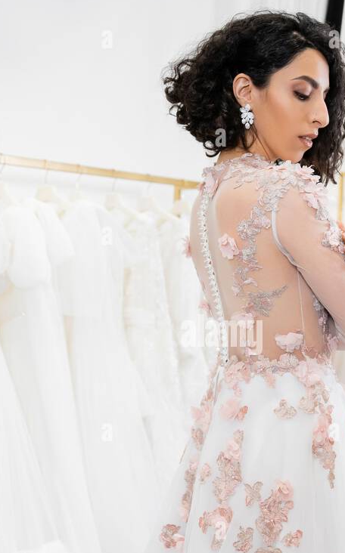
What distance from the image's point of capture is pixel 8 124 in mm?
2784

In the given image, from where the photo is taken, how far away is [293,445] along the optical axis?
135cm

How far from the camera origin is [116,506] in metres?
2.34

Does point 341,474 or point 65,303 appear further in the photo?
point 65,303

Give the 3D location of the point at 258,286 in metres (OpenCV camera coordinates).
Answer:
(0.18, 0.02, 1.40)

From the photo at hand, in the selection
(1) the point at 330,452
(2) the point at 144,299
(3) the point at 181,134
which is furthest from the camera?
(3) the point at 181,134

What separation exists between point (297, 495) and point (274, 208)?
58 centimetres

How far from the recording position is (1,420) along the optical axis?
209 centimetres

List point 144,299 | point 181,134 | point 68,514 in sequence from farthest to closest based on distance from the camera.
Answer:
point 181,134 > point 144,299 > point 68,514

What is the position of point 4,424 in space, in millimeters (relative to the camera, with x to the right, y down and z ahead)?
(-516, 457, 2092)

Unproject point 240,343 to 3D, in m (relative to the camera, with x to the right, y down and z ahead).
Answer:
(0.15, 0.15, 1.47)

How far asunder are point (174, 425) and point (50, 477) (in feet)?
2.00

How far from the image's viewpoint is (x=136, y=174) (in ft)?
9.74

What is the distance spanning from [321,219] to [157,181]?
1808mm

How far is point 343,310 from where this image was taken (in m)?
1.34

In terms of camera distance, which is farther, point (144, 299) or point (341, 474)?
point (144, 299)

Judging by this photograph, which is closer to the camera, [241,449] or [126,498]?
[241,449]

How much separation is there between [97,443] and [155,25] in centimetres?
207

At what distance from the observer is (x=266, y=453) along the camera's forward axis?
4.44 ft

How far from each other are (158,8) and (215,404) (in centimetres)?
249

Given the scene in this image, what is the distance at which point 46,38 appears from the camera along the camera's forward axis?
9.63ft

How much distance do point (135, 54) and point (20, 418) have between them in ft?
6.31

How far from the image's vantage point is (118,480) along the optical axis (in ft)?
7.81
